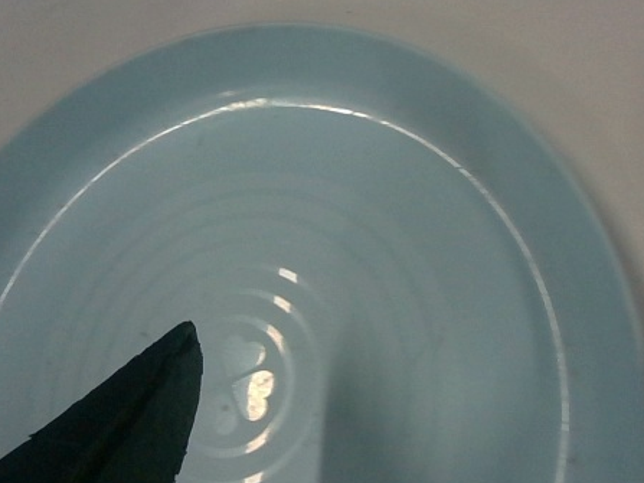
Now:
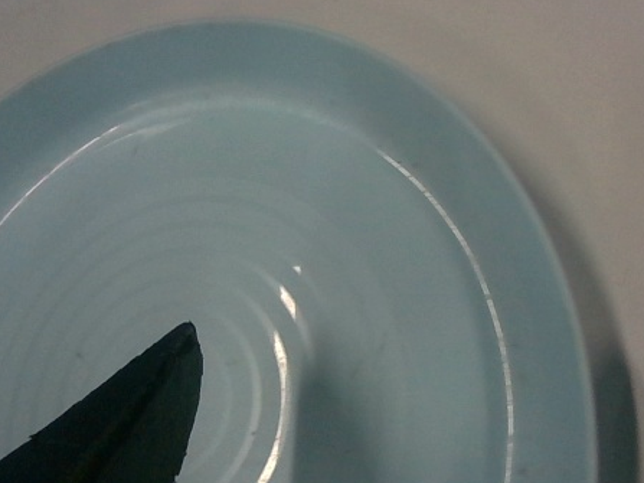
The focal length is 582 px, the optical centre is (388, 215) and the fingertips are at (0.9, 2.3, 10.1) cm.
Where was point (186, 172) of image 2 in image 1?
[239, 169]
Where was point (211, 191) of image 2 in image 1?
[263, 187]
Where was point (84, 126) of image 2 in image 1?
[138, 124]
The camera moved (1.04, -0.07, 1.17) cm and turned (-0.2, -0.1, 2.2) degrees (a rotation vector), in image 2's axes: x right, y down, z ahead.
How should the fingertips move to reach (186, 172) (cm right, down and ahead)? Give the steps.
In image 1: (239, 169)
Lens distortion: small
With the camera's turn undone = (239, 169) rotated by (0.2, 0.1, -2.2) degrees = (238, 173)
Disparity in x = 238 − 186 = 52 px
Pixels from centre = 238 − 388 = -150 px
Depth = (focal length × move right − pixels from centre × move ahead) ÷ disparity = (582 × 1.04 − (-150) × 1.17) ÷ 52 = (605.28 − (-175.5)) ÷ 52 = 780.78 ÷ 52 = 15.0 cm
Right of the camera = (x − centre x) × depth ÷ focal length = (186 − 388) × 15.0 ÷ 582 = -5.2 cm
Down from the camera = (y − centre y) × depth ÷ focal length = (172 − 215) × 15.0 ÷ 582 = -1.1 cm
Offset = (right, down, depth) − fingertips = (-5.2, -1.1, 15.0) − (0.9, 2.3, 10.1) = (-6.1, -3.4, 4.9) cm
Between the fingers? no
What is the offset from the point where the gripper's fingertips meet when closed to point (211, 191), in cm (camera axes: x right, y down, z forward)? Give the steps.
In image 1: (263, 187)
Lens distortion: small
With the camera's turn undone = (263, 187) rotated by (0.2, 0.1, -2.2) degrees = (263, 190)
Disparity in x = 263 − 211 = 52 px
Pixels from centre = 263 − 388 = -125 px
Depth = (focal length × move right − pixels from centre × move ahead) ÷ disparity = (582 × 1.04 − (-125) × 1.17) ÷ 52 = (605.28 − (-146.25)) ÷ 52 = 751.53 ÷ 52 = 14.5 cm
Right of the camera = (x − centre x) × depth ÷ focal length = (211 − 388) × 14.5 ÷ 582 = -4.4 cm
Down from the camera = (y − centre y) × depth ÷ focal length = (191 − 215) × 14.5 ÷ 582 = -0.6 cm
Offset = (right, down, depth) − fingertips = (-4.4, -0.6, 14.5) − (0.9, 2.3, 10.1) = (-5.3, -2.9, 4.4) cm
Between the fingers? no
